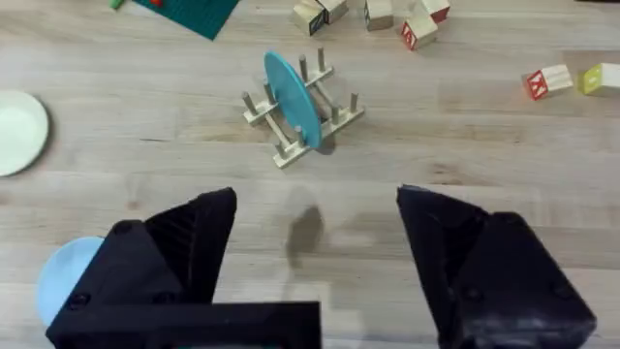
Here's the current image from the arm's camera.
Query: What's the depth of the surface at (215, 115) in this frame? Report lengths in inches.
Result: 18.0 in
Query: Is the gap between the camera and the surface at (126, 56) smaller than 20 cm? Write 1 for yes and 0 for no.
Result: 0
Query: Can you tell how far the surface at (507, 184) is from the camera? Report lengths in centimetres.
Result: 42.8 cm
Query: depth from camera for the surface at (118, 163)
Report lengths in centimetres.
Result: 45.0 cm
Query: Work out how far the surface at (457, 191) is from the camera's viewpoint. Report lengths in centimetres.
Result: 42.9 cm
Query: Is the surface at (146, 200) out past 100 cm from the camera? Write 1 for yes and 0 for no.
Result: 0
